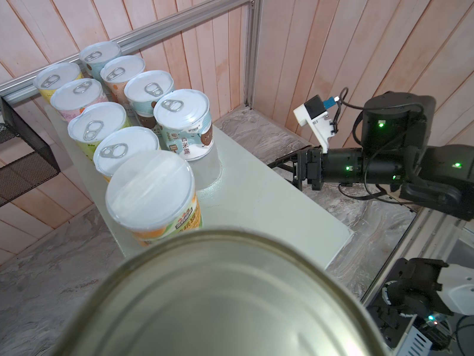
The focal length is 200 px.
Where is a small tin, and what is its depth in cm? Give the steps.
Position in the image: (60, 73)
Edges: (39, 91), (75, 63)
Size in pixels = sqrt((75 - 39)**2 + (91 - 63)**2) = 46 px
Real size ~ 7.7 cm
Distance from the camera = focal length * real size / size in pixels = 200 * 7.7 / 46 = 33.5 cm
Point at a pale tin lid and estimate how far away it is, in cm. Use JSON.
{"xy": [131, 140], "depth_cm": 24.1}
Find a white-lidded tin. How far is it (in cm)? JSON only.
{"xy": [78, 94], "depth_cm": 30.4}
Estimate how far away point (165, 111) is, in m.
0.266
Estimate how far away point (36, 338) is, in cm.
49.4
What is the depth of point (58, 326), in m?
0.503
